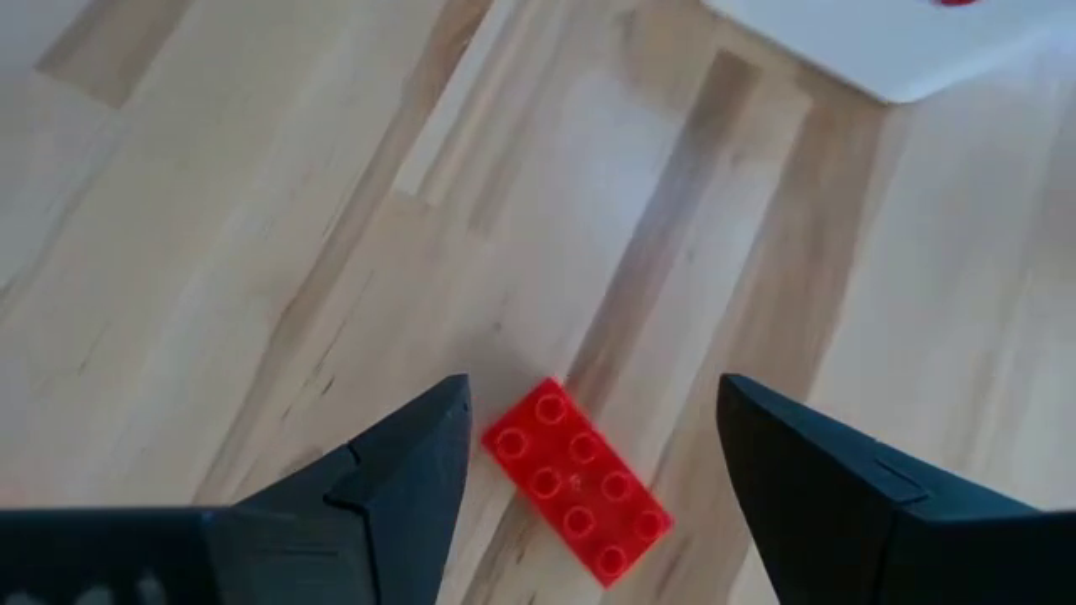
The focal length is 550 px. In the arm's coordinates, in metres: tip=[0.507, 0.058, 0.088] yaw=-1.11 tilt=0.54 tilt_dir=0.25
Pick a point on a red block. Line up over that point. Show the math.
Red block: at (575, 479)
Spot straight below the gripper: (554, 397)
Offset right in the image: about 0.007 m
Offset up in the image: about -0.026 m
Image right, in the arm's axes = (cos(yaw), sin(yaw)) = (cos(-1.11), sin(-1.11)) = (0.445, -0.896)
Image up, in the arm's axes = (-sin(yaw), cos(yaw)) = (0.896, 0.445)
Move = offset right * image right + offset up * image up = 0.007 * (0.445, -0.896) + (-0.026) * (0.896, 0.445) = (-0.020, -0.018) m
Goal = tip + move = (0.507, 0.058) + (-0.020, -0.018) = (0.487, 0.040) m
Distance to move = sqrt((-0.020)^2 + (-0.018)^2) = 0.027 m
Lined up to begin with (within 0.02 m)? 0.027 >= 0.02, so no
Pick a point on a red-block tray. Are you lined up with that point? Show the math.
Red-block tray: at (875, 42)
Spot straight below the gripper: (554, 397)
Offset right in the image: about 0.117 m
Offset up in the image: about 0.127 m
Image right, in the arm's axes = (cos(yaw), sin(yaw)) = (cos(-1.11), sin(-1.11)) = (0.445, -0.896)
Image up, in the arm's axes = (-sin(yaw), cos(yaw)) = (0.896, 0.445)
Move = offset right * image right + offset up * image up = 0.117 * (0.445, -0.896) + 0.127 * (0.896, 0.445) = (0.166, -0.048) m
Goal = tip + move = (0.507, 0.058) + (0.166, -0.048) = (0.673, 0.010) m
Distance to move = sqrt(0.166^2 + (-0.048)^2) = 0.173 m
Lined up (within 0.02 m)? 0.173 >= 0.02, so no
